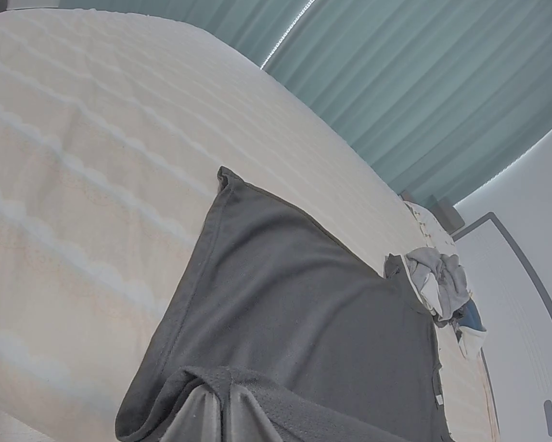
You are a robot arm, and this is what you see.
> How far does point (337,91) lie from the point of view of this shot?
The distance between the camera and point (337,91) comes out to 1.546 m.
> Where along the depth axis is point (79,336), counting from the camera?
The camera sees point (79,336) at a depth of 0.108 m.
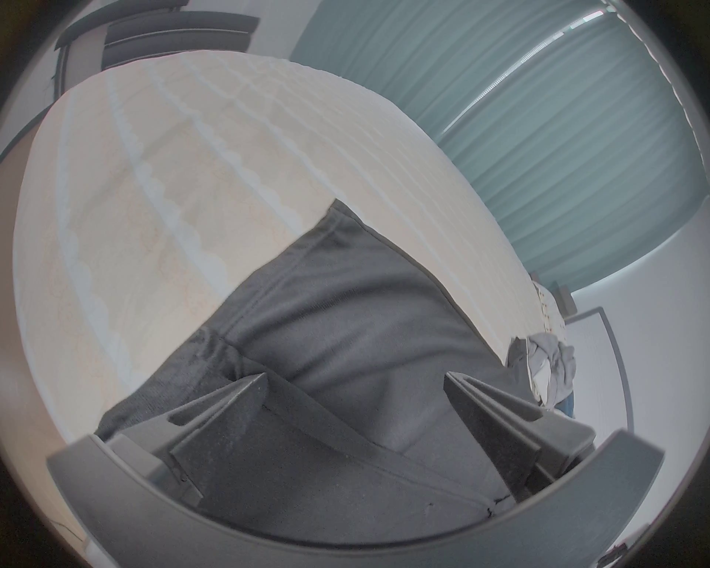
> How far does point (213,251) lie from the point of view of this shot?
The distance between the camera and point (213,251) comes out to 0.109 m.
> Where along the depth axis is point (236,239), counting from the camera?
The camera sees point (236,239) at a depth of 0.121 m.
